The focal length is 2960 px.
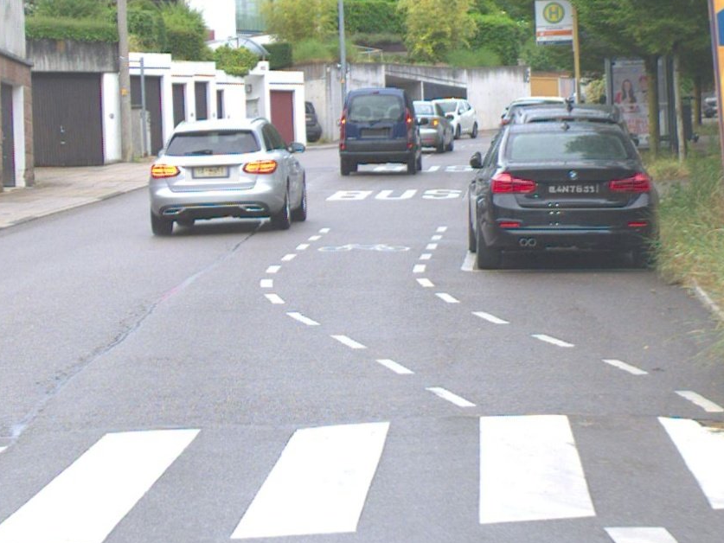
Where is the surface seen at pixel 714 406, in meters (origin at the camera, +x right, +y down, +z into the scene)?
(2.09, 0.80, 17.70)

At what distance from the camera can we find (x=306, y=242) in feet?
114

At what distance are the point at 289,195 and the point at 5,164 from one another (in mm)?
19319

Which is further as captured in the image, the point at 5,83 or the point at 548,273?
the point at 5,83

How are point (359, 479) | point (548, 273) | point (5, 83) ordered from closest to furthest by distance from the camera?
point (359, 479) → point (548, 273) → point (5, 83)

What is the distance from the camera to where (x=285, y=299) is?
25571 millimetres

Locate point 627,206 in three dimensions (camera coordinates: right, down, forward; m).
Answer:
(2.56, -0.62, 28.71)

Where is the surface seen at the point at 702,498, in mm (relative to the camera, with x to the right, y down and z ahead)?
(1506, 995, 13209)

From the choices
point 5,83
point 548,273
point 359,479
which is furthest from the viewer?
point 5,83

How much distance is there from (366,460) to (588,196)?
1393 centimetres

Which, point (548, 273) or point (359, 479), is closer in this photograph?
point (359, 479)

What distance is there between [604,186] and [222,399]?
36.8 feet

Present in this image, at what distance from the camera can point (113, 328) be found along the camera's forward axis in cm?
2321

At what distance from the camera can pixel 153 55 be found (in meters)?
73.9

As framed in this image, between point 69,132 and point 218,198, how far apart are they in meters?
36.5

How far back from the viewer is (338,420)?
17.1 metres

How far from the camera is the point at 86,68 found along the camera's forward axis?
7292cm

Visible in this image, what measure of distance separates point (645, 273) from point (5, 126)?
28449mm

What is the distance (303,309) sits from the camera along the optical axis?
973 inches

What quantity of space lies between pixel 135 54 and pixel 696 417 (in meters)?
57.5

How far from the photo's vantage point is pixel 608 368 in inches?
779

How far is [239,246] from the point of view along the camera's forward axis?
3432cm
